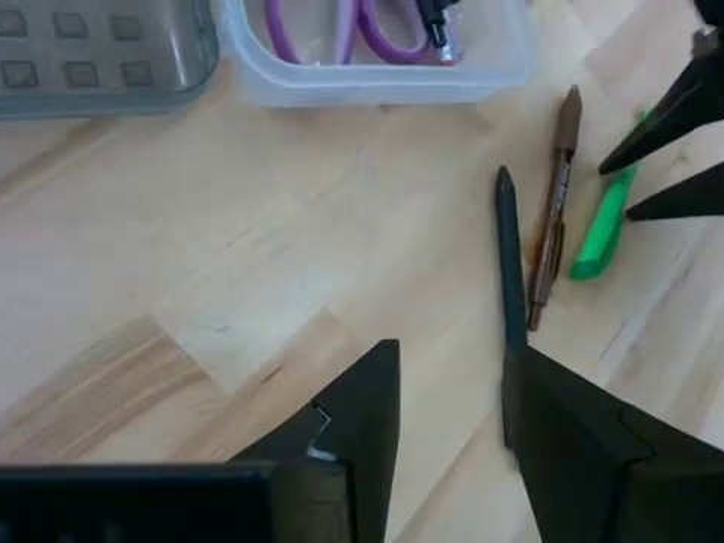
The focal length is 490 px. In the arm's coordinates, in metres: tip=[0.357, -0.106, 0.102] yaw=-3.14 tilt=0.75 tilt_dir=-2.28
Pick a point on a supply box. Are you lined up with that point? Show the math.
Supply box: at (373, 76)
Where the gripper would land if it went straight down: (310, 367)
Offset right in the picture ≈ 0.004 m
Offset up in the picture ≈ 0.102 m
Picture right, in the arm's axes = (cos(yaw), sin(yaw)) = (cos(-3.14), sin(-3.14)) = (-1.000, -0.002)
Picture up, in the arm's axes = (-sin(yaw), cos(yaw)) = (0.002, -1.000)
Move = offset right * picture right + offset up * picture up = 0.004 * (-1.000, -0.002) + 0.102 * (0.002, -1.000) = (-0.004, -0.102) m
Goal = tip + move = (0.357, -0.106) + (-0.004, -0.102) = (0.353, -0.208) m
Distance to move = sqrt((-0.004)^2 + (-0.102)^2) = 0.102 m
Lined up (within 0.02 m)? 0.102 >= 0.02, so no
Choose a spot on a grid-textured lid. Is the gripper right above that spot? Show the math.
Grid-textured lid: at (58, 55)
Where the gripper would land if it went straight down: (310, 367)
Offset right in the picture ≈ -0.093 m
Offset up in the picture ≈ 0.101 m
Picture right, in the arm's axes = (cos(yaw), sin(yaw)) = (cos(-3.14), sin(-3.14)) = (-1.000, -0.002)
Picture up, in the arm's axes = (-sin(yaw), cos(yaw)) = (0.002, -1.000)
Move = offset right * picture right + offset up * picture up = -0.093 * (-1.000, -0.002) + 0.101 * (0.002, -1.000) = (0.093, -0.101) m
Goal = tip + move = (0.357, -0.106) + (0.093, -0.101) = (0.450, -0.207) m
Distance to move = sqrt(0.093^2 + (-0.101)^2) = 0.137 m
Lined up (within 0.02 m)? 0.137 >= 0.02, so no
